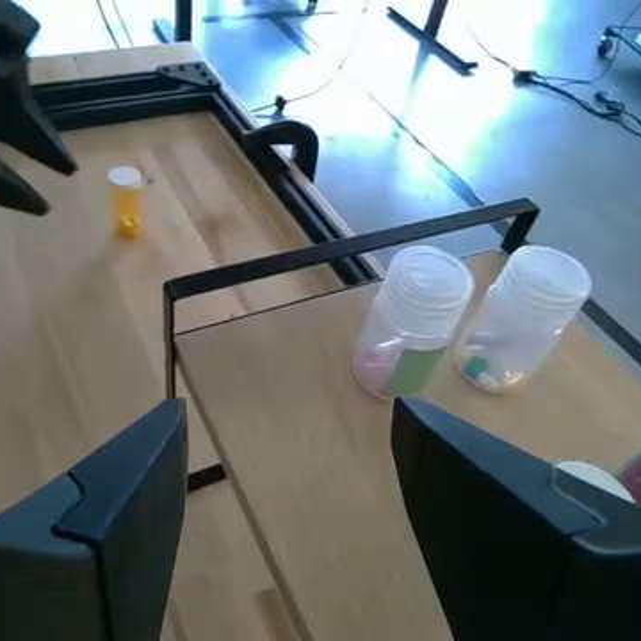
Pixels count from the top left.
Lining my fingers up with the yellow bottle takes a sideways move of 113 mm left.
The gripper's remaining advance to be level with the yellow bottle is 400 mm.
